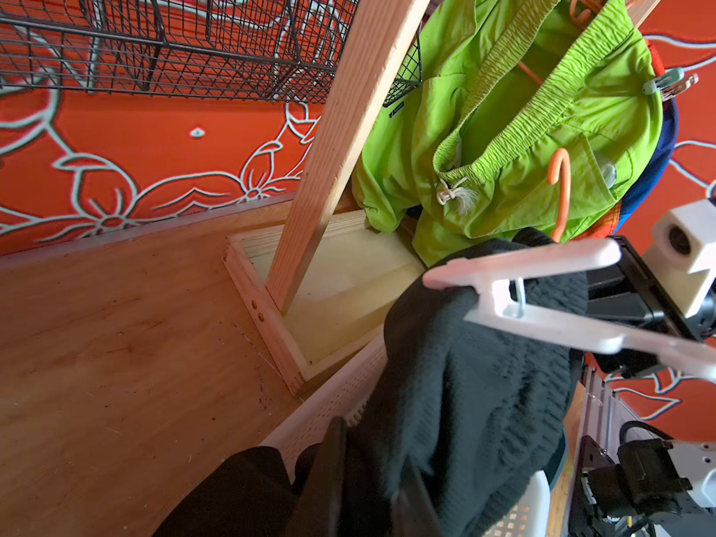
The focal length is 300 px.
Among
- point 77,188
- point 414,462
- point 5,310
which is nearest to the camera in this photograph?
point 414,462

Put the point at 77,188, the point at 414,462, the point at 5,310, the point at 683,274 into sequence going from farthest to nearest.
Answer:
the point at 77,188
the point at 5,310
the point at 683,274
the point at 414,462

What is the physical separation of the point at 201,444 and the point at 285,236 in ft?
0.765

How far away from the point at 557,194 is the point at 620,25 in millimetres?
192

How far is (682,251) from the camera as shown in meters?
0.213

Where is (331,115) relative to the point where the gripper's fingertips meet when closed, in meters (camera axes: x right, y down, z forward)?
(-0.024, -0.172, 0.161)

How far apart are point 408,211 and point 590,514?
24.13 inches

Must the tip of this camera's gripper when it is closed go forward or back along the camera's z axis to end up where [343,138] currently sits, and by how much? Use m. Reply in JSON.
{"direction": "forward", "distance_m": 0.157}

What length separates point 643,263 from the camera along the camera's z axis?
0.254 meters

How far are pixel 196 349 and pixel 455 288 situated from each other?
0.386 meters

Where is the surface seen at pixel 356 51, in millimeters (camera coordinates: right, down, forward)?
(-1, -154, 222)

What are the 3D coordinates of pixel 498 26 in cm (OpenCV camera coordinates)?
(20.8, -33.7, 43.4)

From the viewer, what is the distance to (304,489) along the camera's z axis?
68 mm

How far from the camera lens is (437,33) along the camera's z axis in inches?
19.12

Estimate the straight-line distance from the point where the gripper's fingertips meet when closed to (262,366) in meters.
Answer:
0.352

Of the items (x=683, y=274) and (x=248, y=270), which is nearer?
(x=683, y=274)

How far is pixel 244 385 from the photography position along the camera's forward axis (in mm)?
390

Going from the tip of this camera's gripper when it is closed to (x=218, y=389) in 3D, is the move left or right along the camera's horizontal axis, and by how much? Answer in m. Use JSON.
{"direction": "left", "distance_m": 0.172}

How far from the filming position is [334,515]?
0.062 m

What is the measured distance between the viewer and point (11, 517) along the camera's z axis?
10.14 inches

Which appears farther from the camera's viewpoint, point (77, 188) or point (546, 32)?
point (546, 32)

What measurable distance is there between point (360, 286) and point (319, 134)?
0.335 meters

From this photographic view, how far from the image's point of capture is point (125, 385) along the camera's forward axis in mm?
338

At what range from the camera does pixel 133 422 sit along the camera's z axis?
32.3cm

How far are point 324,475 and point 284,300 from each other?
13.41 inches

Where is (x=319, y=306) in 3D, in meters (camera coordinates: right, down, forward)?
(-0.064, 0.059, 0.508)

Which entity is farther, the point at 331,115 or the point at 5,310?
the point at 5,310
